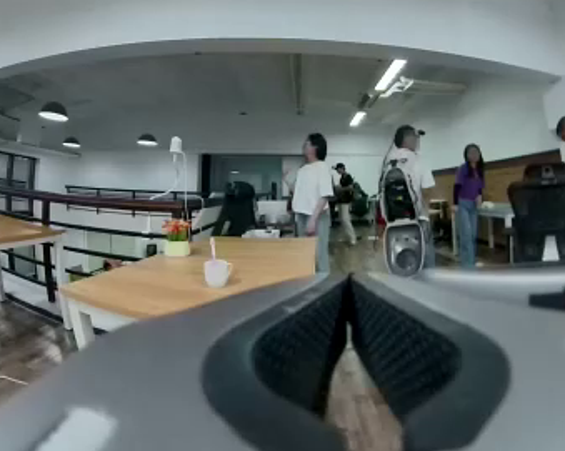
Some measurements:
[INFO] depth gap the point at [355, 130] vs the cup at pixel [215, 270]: 4.46 meters
